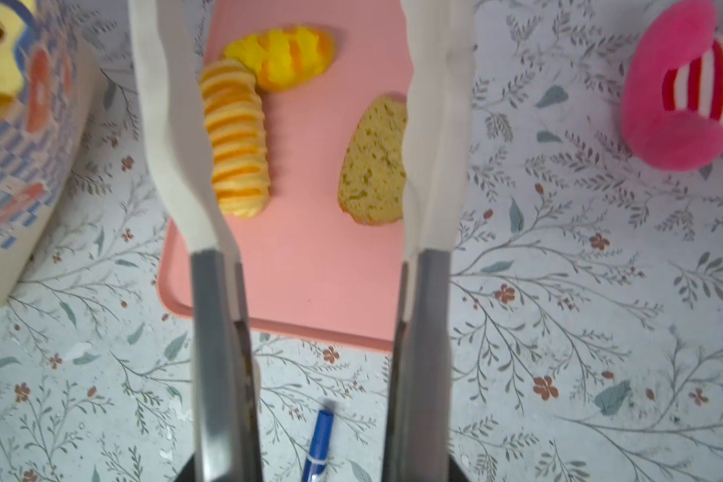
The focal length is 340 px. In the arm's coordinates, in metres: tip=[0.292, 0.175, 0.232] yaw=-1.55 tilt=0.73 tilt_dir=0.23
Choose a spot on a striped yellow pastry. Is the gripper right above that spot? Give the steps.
Striped yellow pastry: pixel (287, 55)
Where the gripper would land: (363, 357)
Offset right in the picture: about -0.061 m
Offset up in the picture: about 0.268 m
Picture right, in the arm's axes = (cos(yaw), sin(yaw)) = (cos(-1.55), sin(-1.55)) = (0.021, -1.000)
Picture up, in the arm's axes = (-sin(yaw), cos(yaw)) = (1.000, 0.021)
Move = offset right * picture right + offset up * picture up = -0.061 * (0.021, -1.000) + 0.268 * (1.000, 0.021) = (0.267, 0.067) m
New position = tip + move = (0.292, 0.175) + (0.267, 0.067) = (0.559, 0.242) m
Distance to move = sqrt(0.267^2 + 0.067^2) = 0.275 m
Lined up (within 0.02 m)? 0.275 >= 0.02, so no
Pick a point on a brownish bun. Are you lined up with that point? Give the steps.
Brownish bun: pixel (373, 164)
Where the gripper would land: (363, 357)
Offset right in the picture: about 0.017 m
Offset up in the picture: about 0.161 m
Picture right, in the arm's axes = (cos(yaw), sin(yaw)) = (cos(-1.55), sin(-1.55)) = (0.021, -1.000)
Picture up, in the arm's axes = (-sin(yaw), cos(yaw)) = (1.000, 0.021)
Move = offset right * picture right + offset up * picture up = 0.017 * (0.021, -1.000) + 0.161 * (1.000, 0.021) = (0.161, -0.014) m
New position = tip + move = (0.292, 0.175) + (0.161, -0.014) = (0.453, 0.161) m
Distance to move = sqrt(0.161^2 + (-0.014)^2) = 0.162 m
Lined up (within 0.02 m)? 0.162 >= 0.02, so no
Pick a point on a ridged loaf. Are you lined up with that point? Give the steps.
Ridged loaf: pixel (237, 137)
Where the gripper would land: (363, 357)
Offset right in the picture: about -0.107 m
Offset up in the picture: about 0.186 m
Picture right, in the arm's axes = (cos(yaw), sin(yaw)) = (cos(-1.55), sin(-1.55)) = (0.021, -1.000)
Picture up, in the arm's axes = (-sin(yaw), cos(yaw)) = (1.000, 0.021)
Move = offset right * picture right + offset up * picture up = -0.107 * (0.021, -1.000) + 0.186 * (1.000, 0.021) = (0.184, 0.111) m
New position = tip + move = (0.292, 0.175) + (0.184, 0.111) = (0.476, 0.286) m
Distance to move = sqrt(0.184^2 + 0.111^2) = 0.215 m
Lined up (within 0.02 m)? 0.215 >= 0.02, so no
